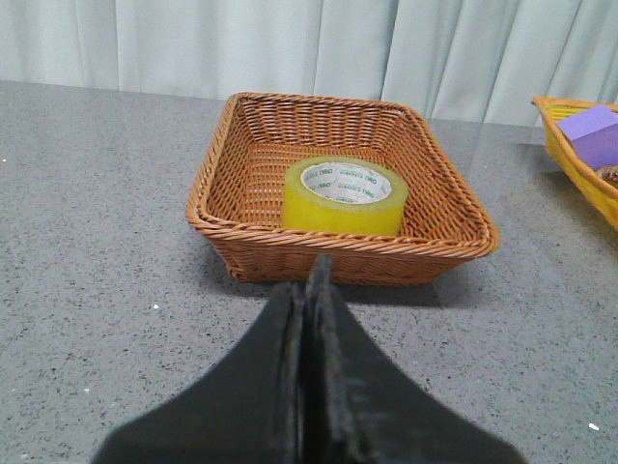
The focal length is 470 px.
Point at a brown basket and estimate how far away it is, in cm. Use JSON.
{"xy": [266, 130], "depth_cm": 62.2}
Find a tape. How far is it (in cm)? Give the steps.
Position in the image: (324, 205)
Endpoints: (285, 190), (405, 199)
Size in pixels = sqrt((405 - 285)^2 + (199 - 190)^2) = 120 px
True size ≈ 10.3 cm
Distance = focal length * true size / size in pixels = 470 * 10.3 / 120 = 40.3 cm
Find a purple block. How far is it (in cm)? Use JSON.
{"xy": [591, 130], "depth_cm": 58.9}
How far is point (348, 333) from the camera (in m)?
0.090
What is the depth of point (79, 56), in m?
0.747
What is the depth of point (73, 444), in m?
0.256
